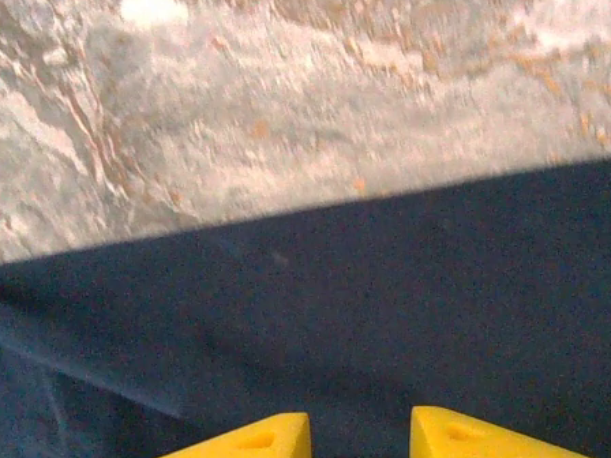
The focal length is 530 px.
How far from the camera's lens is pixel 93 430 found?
0.775 ft

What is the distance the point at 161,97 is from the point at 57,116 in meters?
0.066

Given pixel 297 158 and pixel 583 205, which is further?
pixel 297 158

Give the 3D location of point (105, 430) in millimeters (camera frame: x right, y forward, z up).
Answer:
(-84, 233, -86)

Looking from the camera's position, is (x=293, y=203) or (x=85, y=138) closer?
(x=293, y=203)

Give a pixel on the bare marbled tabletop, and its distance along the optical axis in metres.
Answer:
(328, 42), 0.184 metres

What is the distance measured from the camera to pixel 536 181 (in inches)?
5.75

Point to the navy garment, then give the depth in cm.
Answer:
[529,315], 15.1 cm

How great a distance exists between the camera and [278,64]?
19.4 cm

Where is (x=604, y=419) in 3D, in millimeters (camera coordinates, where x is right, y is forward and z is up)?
(84, 141, -54)

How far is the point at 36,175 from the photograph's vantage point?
269 millimetres

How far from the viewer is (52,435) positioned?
267mm

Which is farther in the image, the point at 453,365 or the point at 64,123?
the point at 64,123

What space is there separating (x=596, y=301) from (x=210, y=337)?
0.136 meters

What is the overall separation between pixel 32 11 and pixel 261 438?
0.260m

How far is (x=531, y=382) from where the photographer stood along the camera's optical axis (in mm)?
152

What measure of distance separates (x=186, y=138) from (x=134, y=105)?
3.3cm

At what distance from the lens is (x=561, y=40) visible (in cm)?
14.5

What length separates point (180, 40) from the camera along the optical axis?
0.218 meters
